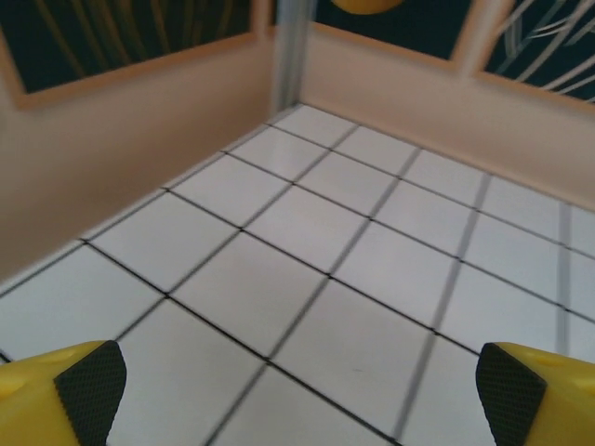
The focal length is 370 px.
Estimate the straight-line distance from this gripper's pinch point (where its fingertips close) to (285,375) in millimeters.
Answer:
185

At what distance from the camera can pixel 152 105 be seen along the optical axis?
0.40 m

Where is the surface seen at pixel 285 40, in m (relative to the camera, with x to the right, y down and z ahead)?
(-0.015, -0.277, 0.549)

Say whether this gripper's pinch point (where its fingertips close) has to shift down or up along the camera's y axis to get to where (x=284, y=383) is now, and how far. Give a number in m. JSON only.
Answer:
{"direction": "down", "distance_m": 0.078}

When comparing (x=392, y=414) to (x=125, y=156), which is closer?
(x=392, y=414)

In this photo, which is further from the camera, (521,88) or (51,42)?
(521,88)

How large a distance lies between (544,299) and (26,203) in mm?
486

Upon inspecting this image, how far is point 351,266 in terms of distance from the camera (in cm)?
35.1

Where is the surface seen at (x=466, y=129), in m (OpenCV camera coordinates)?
(0.242, -0.136, 0.520)

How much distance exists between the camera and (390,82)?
21.42 inches

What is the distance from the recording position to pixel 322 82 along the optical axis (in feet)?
1.96

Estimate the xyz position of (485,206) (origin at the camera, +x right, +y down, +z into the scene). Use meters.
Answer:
(0.232, -0.023, 0.447)

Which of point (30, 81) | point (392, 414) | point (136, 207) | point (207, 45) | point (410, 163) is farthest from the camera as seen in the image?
point (410, 163)

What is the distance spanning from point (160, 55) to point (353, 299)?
324 millimetres

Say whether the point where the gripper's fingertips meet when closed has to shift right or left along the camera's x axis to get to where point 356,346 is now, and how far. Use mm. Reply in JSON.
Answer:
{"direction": "right", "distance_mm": 46}

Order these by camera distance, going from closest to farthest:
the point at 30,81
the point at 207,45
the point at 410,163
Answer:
the point at 30,81 < the point at 207,45 < the point at 410,163

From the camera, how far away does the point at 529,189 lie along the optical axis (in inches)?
19.44

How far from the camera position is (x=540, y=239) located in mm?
411

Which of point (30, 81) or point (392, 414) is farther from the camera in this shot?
point (30, 81)

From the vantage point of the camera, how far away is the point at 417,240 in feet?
1.28

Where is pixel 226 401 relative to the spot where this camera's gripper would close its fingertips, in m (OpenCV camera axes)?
(-0.048, 0.084, 0.152)

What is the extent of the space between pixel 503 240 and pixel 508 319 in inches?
4.38

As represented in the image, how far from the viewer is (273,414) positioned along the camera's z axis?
0.797 feet

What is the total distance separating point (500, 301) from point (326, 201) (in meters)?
0.20

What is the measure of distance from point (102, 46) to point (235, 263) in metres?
0.23

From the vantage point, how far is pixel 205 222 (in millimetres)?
371
